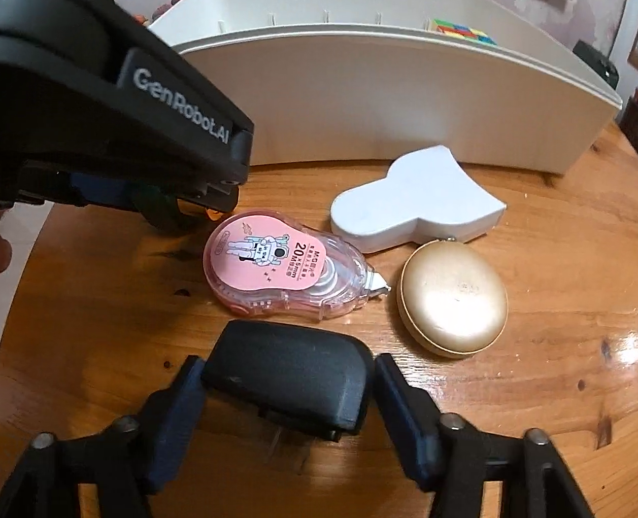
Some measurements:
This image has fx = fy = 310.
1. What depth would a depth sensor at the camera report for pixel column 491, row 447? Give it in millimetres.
That's 66 mm.
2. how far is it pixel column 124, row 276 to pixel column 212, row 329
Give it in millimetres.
Best guess: 60 mm.
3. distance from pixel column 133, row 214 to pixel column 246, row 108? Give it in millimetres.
Approximately 91 mm.
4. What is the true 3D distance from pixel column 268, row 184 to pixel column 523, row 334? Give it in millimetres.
155 mm
